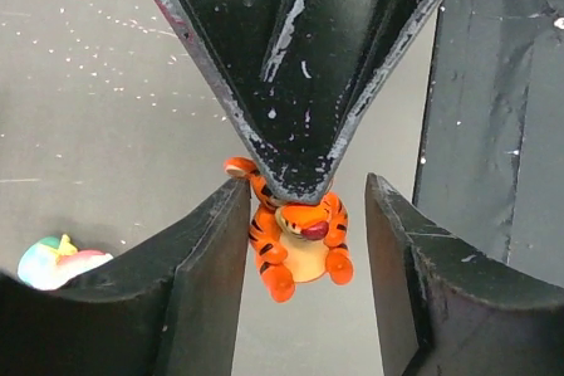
Operator: Determine the left-right offset of the orange tiger toy at (294,253) from the fingertips. Use mm. Roughly is fine.
Robot: 3 mm to the left.
